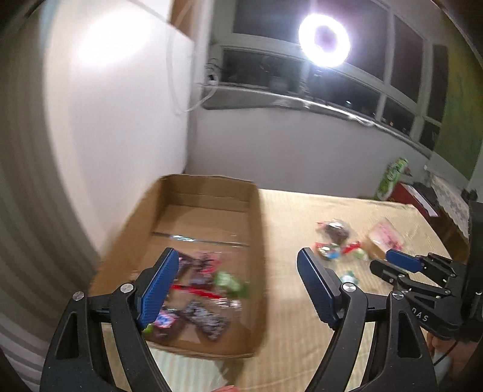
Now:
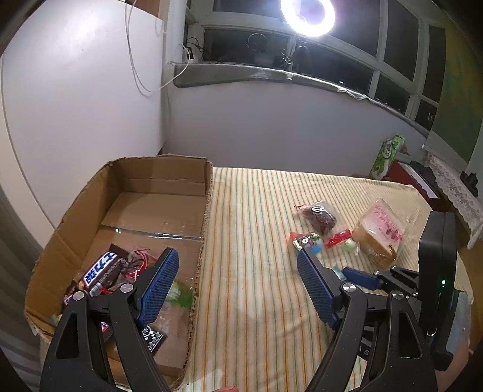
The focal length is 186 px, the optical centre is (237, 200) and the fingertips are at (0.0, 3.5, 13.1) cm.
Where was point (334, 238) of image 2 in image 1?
[347, 247]
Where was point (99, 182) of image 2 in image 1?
[154, 194]
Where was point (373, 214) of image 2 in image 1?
[377, 229]
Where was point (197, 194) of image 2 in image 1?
[241, 210]
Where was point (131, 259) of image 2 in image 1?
[202, 260]
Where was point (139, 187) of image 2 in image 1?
[187, 201]
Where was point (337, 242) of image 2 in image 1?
[350, 250]
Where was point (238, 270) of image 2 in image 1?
[278, 270]
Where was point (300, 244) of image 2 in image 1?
[323, 251]
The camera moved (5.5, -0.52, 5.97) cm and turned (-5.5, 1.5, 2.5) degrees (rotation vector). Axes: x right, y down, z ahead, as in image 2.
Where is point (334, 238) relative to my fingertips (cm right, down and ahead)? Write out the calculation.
In image 1: (347, 247)
Lens distortion: too large to triangulate
Depth by eye ≈ 21.7 cm
Right of the camera ≈ 12.6 cm
Down from the camera ≈ 5.0 cm
From the fingertips = (right, down, depth) − fingertips = (12.6, 5.0, 21.7) − (0.0, 3.5, 13.1) = (12.6, 1.5, 8.6) cm
If I closed now, would that point be between the fingertips? no
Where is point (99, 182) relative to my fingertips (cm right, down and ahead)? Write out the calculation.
In image 1: (154, 194)
Lens distortion: too large to triangulate
Depth by eye ≈ 20.7 cm
Right of the camera ≈ -19.3 cm
Down from the camera ≈ -2.5 cm
From the fingertips = (right, down, depth) − fingertips = (-19.3, -2.5, 20.7) − (0.0, 3.5, 13.1) = (-19.3, -6.0, 7.6) cm
If I closed now, would that point be between the fingertips? no
